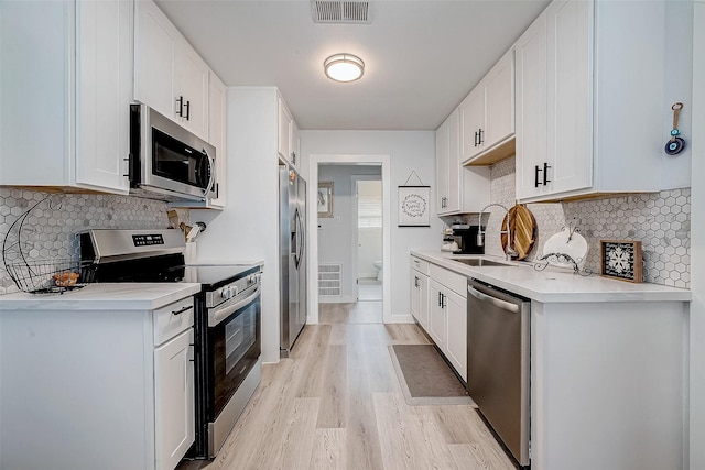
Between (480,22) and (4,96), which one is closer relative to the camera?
(4,96)

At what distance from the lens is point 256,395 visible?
2.42 metres

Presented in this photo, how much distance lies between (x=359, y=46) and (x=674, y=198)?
6.33ft

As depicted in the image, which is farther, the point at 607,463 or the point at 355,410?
the point at 355,410

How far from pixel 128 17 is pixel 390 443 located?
2542mm

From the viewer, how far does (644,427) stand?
1458 millimetres

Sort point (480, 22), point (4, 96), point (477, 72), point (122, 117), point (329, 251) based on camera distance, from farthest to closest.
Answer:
point (329, 251) → point (477, 72) → point (480, 22) → point (122, 117) → point (4, 96)

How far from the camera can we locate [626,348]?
4.77 ft

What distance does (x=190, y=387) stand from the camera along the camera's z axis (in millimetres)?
1646

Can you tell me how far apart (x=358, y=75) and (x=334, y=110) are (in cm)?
96

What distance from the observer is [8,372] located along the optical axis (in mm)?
1338

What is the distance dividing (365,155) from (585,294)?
10.5 ft

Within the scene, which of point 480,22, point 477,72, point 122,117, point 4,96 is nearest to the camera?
point 4,96

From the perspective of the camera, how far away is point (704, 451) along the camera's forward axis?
138cm

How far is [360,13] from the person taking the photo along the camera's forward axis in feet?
6.48

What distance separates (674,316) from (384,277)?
9.78 ft

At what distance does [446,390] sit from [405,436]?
26.0 inches

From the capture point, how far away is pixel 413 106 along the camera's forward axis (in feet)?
11.3

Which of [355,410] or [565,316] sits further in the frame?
[355,410]

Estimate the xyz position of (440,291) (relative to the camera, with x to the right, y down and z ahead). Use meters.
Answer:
(0.74, 0.47, 2.96)

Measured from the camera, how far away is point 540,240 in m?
2.62

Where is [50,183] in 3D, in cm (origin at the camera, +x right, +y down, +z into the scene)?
(-117, -20, 136)

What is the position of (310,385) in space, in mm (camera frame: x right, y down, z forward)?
(-311, 1107, 2580)
